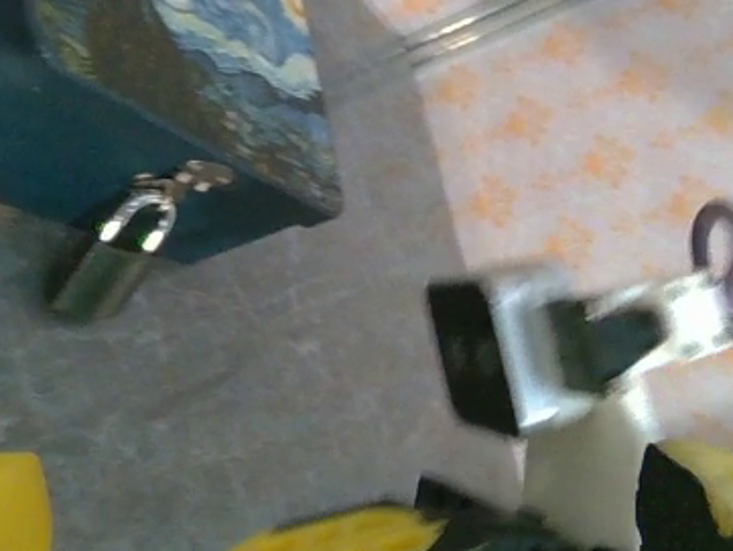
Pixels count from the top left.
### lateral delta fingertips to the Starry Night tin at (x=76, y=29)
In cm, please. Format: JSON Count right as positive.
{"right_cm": -7.3}

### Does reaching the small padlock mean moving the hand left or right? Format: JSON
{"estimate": "left"}

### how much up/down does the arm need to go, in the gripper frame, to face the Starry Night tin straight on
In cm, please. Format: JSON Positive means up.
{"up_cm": 1.8}

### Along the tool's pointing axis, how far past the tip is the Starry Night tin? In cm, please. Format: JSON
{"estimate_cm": 13.7}

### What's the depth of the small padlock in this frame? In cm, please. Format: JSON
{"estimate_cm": 27.0}

